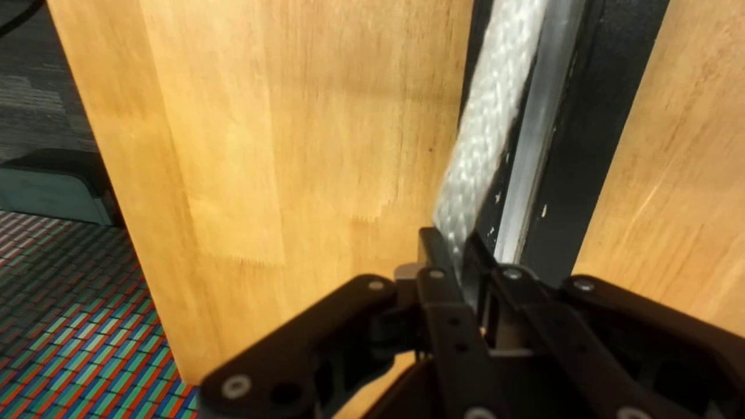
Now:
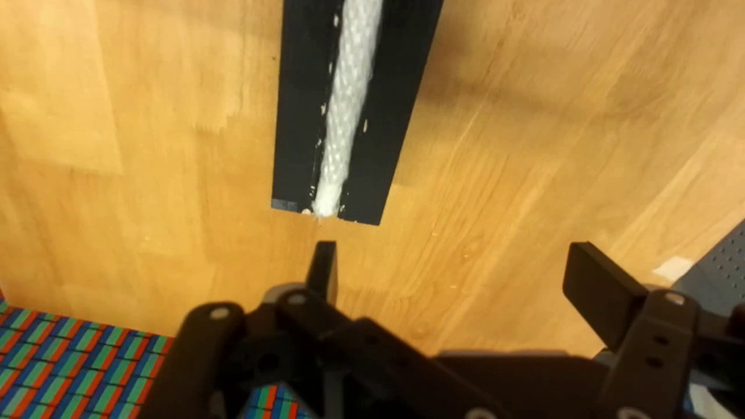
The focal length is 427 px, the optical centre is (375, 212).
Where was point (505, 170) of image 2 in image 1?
[698, 241]
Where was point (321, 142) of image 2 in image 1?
[494, 230]
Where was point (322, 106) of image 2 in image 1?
[497, 195]
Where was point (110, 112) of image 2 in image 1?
[278, 211]
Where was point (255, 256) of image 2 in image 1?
hidden
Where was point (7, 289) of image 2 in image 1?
[182, 367]
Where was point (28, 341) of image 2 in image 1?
[187, 407]
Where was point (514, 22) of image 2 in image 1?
[705, 83]
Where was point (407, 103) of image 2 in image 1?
[593, 187]
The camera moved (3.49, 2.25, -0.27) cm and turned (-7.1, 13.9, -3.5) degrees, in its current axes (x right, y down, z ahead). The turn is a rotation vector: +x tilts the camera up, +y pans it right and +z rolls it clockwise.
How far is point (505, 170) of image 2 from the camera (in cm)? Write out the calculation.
In image 1: (698, 241)
Lens distortion: small
With the camera's turn undone = (698, 241) rotated by (7.1, -13.9, 3.5) degrees = (557, 202)
Shift in x = 557 - 505 = 52 px
Pixels from centre = 557 - 375 = 182 px
Depth = (focal length * move right - pixels from centre * move ahead) / shift = (427 * 3.49 - 182 * (-0.27)) / 52 = (1490.23 - (-49.14)) / 52 = 1539.37 / 52 = 29.6 cm
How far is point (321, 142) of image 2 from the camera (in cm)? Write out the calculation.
In image 1: (494, 230)
Lens distortion: small
With the camera's turn undone = (494, 230) rotated by (7.1, -13.9, 3.5) degrees = (388, 181)
Shift in x = 388 - 321 = 67 px
Pixels from centre = 388 - 375 = 13 px
Depth = (focal length * move right - pixels from centre * move ahead) / shift = (427 * 3.49 - 13 * (-0.27)) / 67 = (1490.23 - (-3.51)) / 67 = 1493.74 / 67 = 22.3 cm
